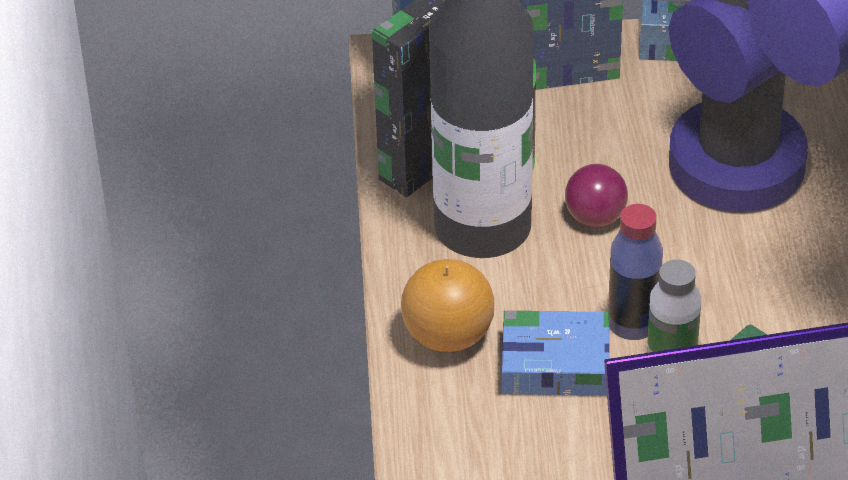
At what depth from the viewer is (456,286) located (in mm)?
2210

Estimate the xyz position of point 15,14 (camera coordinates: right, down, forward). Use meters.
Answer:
(-0.321, -0.177, 2.059)

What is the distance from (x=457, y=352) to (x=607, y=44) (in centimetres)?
37.7

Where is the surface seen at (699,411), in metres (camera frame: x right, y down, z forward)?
(0.212, 0.132, 2.014)

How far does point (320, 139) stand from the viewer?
3.48 m

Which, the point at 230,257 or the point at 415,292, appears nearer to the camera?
the point at 415,292

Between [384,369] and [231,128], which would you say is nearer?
[384,369]

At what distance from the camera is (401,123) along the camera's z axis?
232.5 cm

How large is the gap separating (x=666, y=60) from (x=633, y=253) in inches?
14.72

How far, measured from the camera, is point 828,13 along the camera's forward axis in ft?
6.42

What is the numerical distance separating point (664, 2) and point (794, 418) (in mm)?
602

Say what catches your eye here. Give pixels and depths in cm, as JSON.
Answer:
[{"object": "ball", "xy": [596, 195], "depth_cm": 231.7}, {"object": "box", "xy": [555, 352], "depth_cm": 221.3}]

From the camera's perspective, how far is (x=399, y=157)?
7.738 ft

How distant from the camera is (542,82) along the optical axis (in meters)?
2.48

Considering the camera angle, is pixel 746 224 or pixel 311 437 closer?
pixel 746 224

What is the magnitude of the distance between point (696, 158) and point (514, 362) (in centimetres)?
29.3

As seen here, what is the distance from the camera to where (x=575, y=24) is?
95.93 inches

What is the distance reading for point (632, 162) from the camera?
241.5cm
